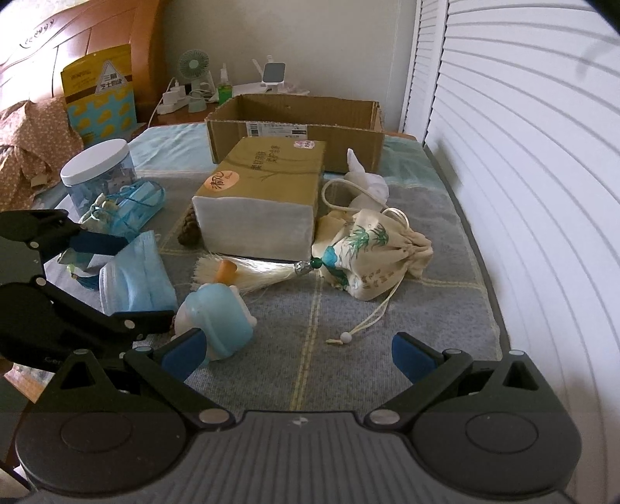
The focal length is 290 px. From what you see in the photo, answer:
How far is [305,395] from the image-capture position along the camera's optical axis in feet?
0.535

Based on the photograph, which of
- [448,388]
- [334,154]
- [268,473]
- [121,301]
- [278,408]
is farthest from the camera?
[334,154]

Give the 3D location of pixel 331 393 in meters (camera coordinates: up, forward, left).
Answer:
(-0.077, 0.164, -0.019)

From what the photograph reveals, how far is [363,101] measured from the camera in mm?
386

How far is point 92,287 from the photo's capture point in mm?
214

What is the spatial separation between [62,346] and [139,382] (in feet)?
0.276

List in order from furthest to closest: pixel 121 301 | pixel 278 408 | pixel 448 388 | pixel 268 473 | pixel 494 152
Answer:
pixel 494 152, pixel 121 301, pixel 278 408, pixel 448 388, pixel 268 473

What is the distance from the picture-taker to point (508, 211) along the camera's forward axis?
217mm

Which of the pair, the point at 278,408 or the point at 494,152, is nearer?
the point at 278,408

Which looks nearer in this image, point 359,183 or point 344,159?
point 359,183

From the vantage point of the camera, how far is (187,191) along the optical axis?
328mm

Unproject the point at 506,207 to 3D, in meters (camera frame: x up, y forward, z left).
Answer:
(0.056, 0.223, -0.198)

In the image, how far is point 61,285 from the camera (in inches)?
8.63

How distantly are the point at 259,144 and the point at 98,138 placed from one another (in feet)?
2.663

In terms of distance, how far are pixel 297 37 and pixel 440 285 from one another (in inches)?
38.34

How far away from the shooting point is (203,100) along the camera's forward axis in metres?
0.769

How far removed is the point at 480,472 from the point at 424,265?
0.197 m

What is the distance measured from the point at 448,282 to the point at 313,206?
0.134m

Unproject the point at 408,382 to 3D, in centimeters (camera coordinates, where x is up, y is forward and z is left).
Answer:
(-7.5, 16.7, -7.0)

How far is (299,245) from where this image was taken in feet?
0.750

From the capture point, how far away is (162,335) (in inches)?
7.27

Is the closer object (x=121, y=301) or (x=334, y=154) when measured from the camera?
(x=121, y=301)

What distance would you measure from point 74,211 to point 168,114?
2.148 feet
